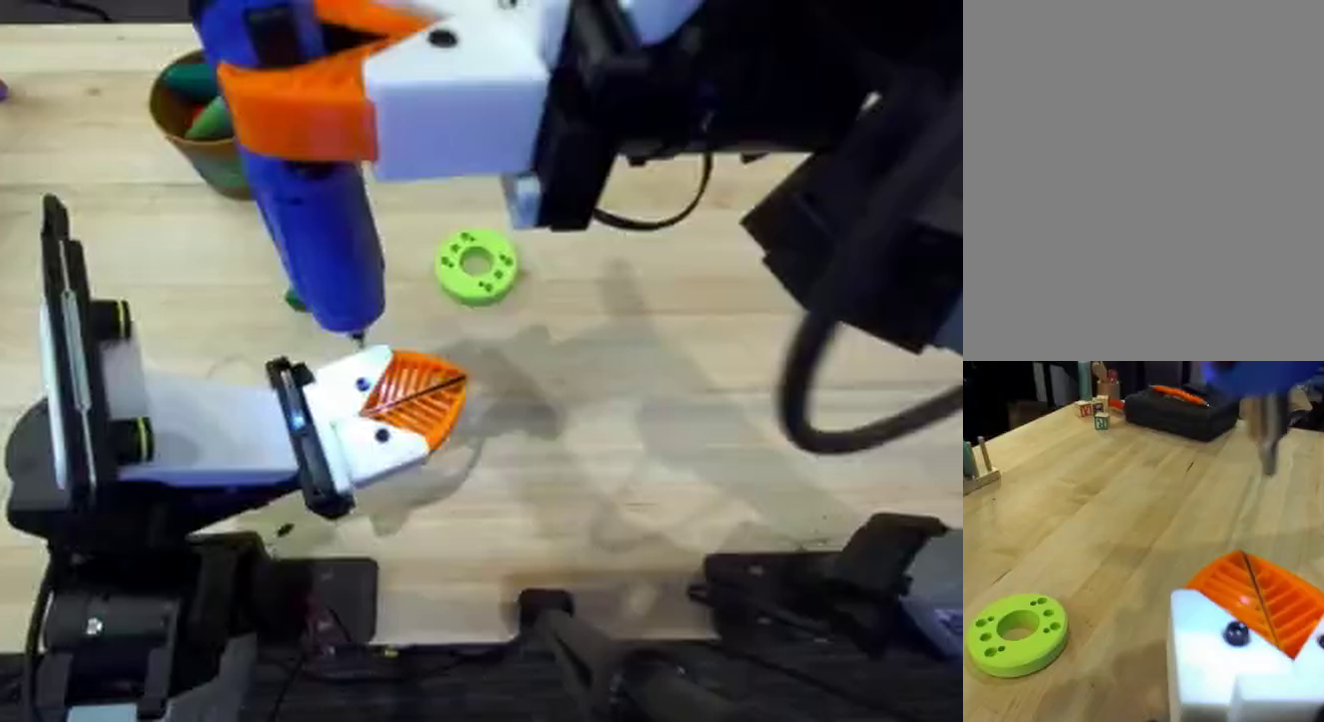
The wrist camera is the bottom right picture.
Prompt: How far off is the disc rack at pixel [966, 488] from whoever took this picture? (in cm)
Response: 58.5 centimetres

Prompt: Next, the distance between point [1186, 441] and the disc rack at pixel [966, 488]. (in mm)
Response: 452 millimetres

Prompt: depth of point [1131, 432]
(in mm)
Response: 845 millimetres

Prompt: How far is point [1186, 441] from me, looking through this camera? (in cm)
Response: 80.2 centimetres

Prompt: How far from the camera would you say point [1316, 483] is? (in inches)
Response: 25.4 inches

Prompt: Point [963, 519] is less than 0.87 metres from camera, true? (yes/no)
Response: yes

